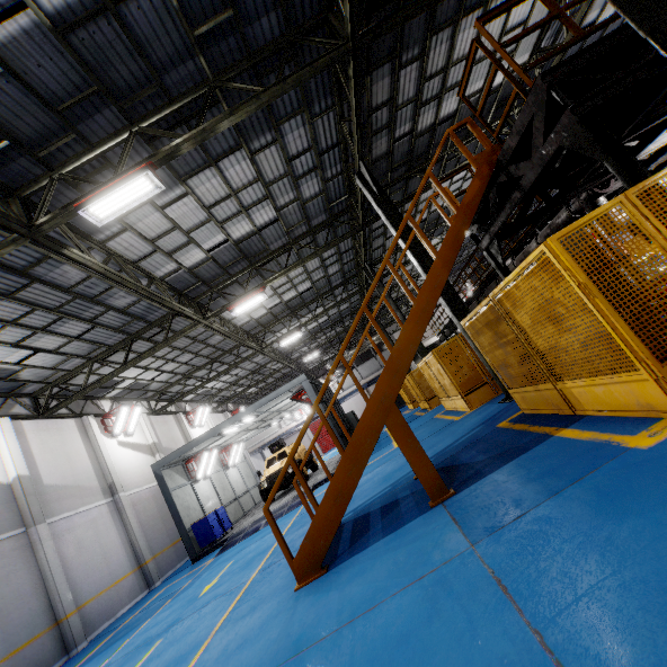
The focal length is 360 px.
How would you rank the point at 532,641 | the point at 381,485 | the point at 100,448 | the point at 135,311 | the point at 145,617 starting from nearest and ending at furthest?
the point at 532,641 < the point at 381,485 < the point at 145,617 < the point at 135,311 < the point at 100,448

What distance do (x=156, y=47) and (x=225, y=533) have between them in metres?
17.4

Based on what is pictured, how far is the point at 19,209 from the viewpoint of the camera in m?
7.41

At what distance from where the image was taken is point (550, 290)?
446cm

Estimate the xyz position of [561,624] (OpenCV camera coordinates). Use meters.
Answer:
(1.37, 1.75, 2.15)

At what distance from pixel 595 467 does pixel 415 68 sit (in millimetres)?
11206

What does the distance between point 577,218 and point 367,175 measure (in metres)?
6.12

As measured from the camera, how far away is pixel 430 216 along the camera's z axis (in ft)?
68.4

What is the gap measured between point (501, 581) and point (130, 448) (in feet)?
65.2

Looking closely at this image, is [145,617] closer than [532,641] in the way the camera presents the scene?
No

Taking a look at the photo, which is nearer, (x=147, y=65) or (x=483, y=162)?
(x=483, y=162)

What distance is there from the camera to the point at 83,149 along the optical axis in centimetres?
756

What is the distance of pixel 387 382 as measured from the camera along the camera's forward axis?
18.8ft

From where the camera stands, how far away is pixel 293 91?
8.96m

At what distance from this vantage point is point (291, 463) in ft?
18.5

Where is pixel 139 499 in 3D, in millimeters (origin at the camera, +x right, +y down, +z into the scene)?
(-9146, 7832, 17050)

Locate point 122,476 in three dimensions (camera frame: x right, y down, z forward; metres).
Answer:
(-9.85, 6.66, 16.90)

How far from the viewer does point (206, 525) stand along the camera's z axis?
15.5 m

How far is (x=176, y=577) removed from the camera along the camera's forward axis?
14.2 m

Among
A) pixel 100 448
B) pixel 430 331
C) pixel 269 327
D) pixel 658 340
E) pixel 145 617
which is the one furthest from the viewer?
pixel 430 331

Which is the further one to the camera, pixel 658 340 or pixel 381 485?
pixel 381 485

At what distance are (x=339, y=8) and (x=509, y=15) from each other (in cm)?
659

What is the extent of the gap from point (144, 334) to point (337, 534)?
1243cm
